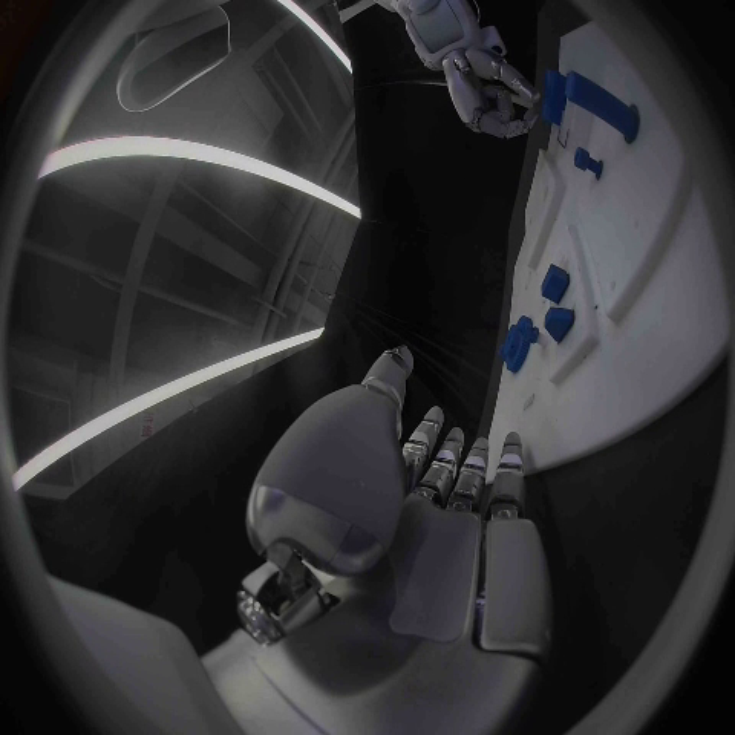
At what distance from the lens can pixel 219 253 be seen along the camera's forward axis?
1706mm

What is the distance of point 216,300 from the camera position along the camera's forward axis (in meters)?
1.88

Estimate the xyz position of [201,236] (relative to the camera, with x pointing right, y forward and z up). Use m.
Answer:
(-1.661, 1.492, 1.033)

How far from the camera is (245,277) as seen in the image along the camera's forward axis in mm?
2057

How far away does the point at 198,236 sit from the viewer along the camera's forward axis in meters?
1.47

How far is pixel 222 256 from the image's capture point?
68.74 inches

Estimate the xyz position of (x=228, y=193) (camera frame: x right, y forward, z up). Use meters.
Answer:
(-1.460, 1.568, 1.436)

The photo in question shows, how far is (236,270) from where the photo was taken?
6.338 feet

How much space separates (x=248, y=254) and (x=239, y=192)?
58.1cm

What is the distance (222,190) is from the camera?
1505 mm

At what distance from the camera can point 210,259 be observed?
165.0cm

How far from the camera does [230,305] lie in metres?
2.03

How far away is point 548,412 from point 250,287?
2684 millimetres

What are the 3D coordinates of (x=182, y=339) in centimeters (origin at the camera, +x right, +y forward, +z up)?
(-202.0, 170.1, 25.2)
